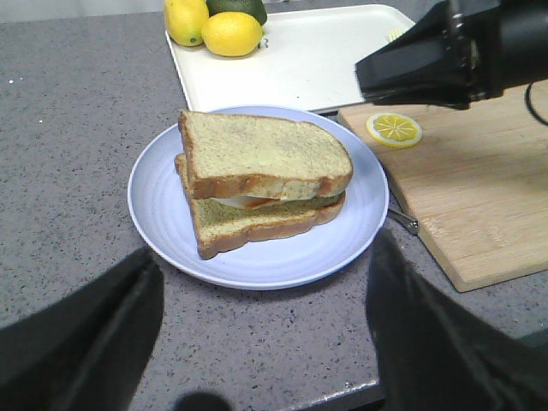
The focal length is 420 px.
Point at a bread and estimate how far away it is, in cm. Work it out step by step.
Pixel: (241, 154)
Edge pixels: (186, 154), (349, 157)
Span in the image = sqrt((349 - 186)^2 + (157 - 154)^2) = 163 px
Physical span ≈ 13.9 cm
Depth = focal length * physical span / span in the image = 420 * 13.9 / 163 = 35.8 cm
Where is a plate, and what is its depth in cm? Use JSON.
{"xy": [272, 265], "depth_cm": 33.1}
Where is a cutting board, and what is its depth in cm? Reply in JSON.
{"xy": [473, 181], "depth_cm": 40.7}
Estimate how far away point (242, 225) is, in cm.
33.4
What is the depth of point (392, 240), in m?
0.107
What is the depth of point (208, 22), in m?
0.554
